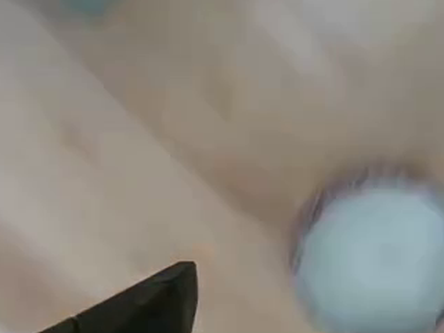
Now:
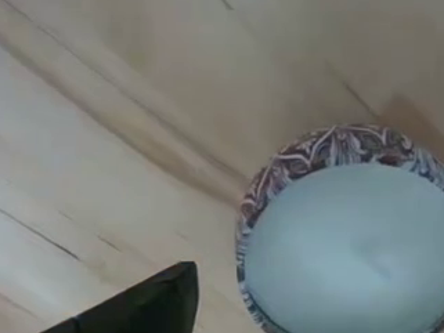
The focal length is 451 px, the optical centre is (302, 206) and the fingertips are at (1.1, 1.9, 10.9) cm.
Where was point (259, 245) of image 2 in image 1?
[310, 250]
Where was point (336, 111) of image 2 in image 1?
[366, 156]
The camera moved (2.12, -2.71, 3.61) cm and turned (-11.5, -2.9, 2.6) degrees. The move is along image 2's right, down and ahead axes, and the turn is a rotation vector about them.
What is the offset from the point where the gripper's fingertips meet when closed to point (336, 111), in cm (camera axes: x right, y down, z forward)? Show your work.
Same point in image 1: (366, 156)
Lens distortion: small
Without the rotation = (366, 156) rotated by (11.5, 2.9, -2.6) degrees = (388, 56)
Shift in y = 56 − 111 = -55 px
Pixels from centre = 56 − 206 = -150 px
Depth = (focal length × move down − pixels from centre × move ahead) / shift = (451 × (-2.71) − (-150) × 3.61) / (-55) = (-1222.21 − (-541.5)) / (-55) = -680.71 / (-55) = 12.4 cm
Right of the camera = (x − centre x) × depth / focal length = (336 − 302) × 12.4 / 451 = 0.9 cm
Down from the camera = (y − centre y) × depth / focal length = (111 − 206) × 12.4 / 451 = -2.6 cm
Offset = (right, down, depth) − fingertips = (0.9, -2.6, 12.4) − (1.1, 1.9, 10.9) = (-0.2, -4.5, 1.5) cm
Between the fingers? no
